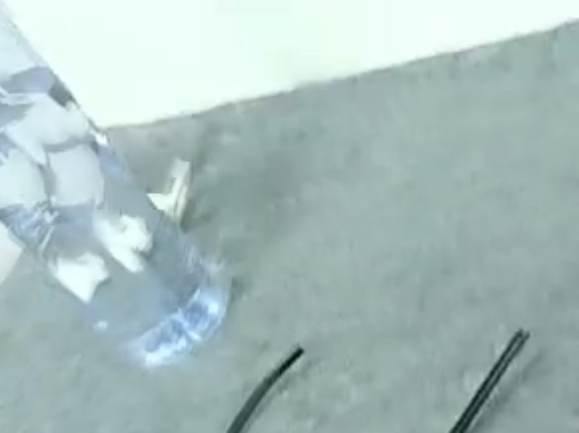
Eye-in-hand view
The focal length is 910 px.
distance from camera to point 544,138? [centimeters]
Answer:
40.4 cm.
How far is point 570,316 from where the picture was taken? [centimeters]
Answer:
Maybe 32.5 cm.
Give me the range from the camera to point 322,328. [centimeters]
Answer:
Somewhere near 38.1 cm.
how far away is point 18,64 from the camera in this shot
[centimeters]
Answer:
That's 37.9 cm.
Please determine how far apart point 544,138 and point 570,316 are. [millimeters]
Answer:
I get 107 mm.
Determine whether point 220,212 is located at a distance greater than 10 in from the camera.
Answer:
yes
